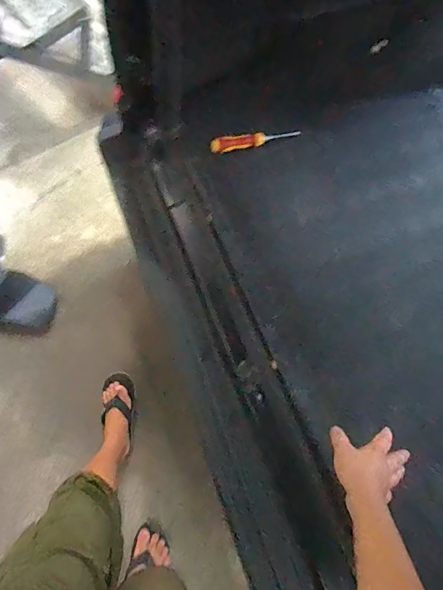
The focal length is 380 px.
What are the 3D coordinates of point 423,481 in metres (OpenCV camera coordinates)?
(0.392, 0.363, 0.803)

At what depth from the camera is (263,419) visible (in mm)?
791

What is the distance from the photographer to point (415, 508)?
2.607ft

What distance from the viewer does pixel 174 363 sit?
1.376 m

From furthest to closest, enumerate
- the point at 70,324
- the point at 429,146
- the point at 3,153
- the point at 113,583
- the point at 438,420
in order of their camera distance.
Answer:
the point at 3,153 → the point at 70,324 → the point at 429,146 → the point at 438,420 → the point at 113,583

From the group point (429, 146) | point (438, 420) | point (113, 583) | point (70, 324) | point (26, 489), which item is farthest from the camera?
point (70, 324)

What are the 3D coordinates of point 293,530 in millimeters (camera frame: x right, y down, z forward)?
(135, 453, 771)

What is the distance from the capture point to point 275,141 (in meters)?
0.877

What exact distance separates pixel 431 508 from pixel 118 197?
99.6cm

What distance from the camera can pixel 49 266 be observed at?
140.3 centimetres

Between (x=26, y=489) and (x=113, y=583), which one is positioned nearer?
(x=113, y=583)

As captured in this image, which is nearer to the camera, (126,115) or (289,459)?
(289,459)

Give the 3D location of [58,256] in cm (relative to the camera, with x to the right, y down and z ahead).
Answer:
(-64.6, -15.1, 142.4)

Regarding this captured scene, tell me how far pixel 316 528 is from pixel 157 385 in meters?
0.751

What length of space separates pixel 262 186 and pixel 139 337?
776 millimetres

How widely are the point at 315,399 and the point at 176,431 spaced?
2.402 ft

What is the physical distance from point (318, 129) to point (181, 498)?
118.4cm

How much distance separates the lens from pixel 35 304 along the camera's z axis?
1.342m

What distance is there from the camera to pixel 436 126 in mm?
949

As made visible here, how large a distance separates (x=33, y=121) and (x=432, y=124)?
4.970 feet

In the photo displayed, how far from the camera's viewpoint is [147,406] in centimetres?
134.5

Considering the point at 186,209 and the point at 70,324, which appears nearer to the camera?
the point at 186,209

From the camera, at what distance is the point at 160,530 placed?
1196 mm
